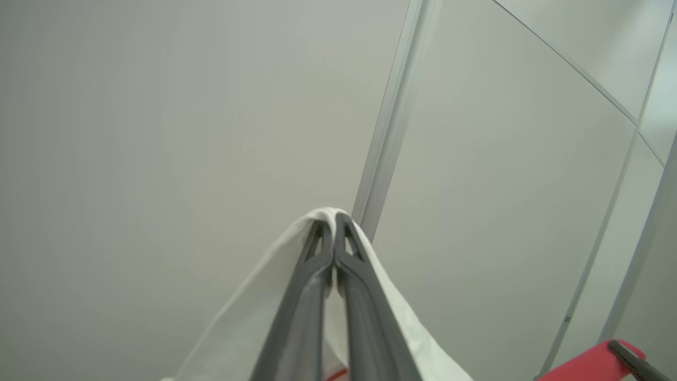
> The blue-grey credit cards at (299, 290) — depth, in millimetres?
no blue-grey credit cards in this image
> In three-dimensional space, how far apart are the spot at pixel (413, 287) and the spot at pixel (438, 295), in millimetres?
99 mm
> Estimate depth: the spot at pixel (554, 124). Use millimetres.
692 mm
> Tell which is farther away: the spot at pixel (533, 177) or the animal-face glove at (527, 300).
not visible
